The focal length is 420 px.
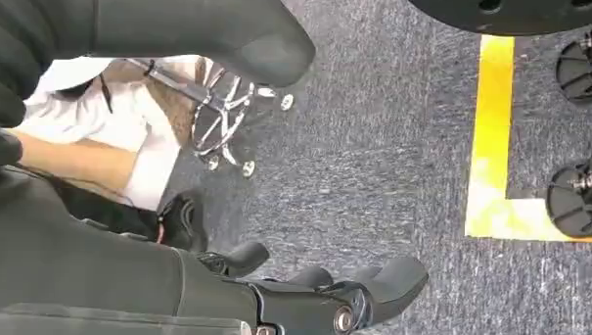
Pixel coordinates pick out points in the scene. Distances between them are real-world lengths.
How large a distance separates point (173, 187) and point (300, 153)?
0.665 m

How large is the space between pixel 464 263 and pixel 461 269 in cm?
1.3

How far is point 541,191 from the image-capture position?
68.8 cm

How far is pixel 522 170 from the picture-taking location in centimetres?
72.3

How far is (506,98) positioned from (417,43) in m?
0.297

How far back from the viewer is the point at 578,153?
2.188ft

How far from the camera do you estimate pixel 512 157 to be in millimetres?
744

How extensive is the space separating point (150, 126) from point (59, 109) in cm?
30.3

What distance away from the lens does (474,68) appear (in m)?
0.869

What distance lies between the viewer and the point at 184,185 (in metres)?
1.557

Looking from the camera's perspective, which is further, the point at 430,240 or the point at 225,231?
the point at 225,231

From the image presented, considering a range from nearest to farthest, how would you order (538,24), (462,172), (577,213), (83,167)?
(538,24) → (577,213) → (462,172) → (83,167)

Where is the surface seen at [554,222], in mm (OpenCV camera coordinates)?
(402, 86, 640)

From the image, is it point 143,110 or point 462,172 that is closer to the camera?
point 462,172

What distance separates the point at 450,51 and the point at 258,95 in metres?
0.694

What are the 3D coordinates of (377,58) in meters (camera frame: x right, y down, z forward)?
(0.213, -0.285, 1.094)

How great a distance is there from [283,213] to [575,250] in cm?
68.1

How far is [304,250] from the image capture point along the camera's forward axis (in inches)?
40.45

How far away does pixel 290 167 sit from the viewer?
1179 millimetres

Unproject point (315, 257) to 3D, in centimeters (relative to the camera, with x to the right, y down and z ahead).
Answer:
(4.7, 21.0, 99.7)

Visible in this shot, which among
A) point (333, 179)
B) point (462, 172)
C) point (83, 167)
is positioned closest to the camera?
point (462, 172)

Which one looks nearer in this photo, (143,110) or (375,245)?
(375,245)

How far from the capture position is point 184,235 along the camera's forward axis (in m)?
1.386
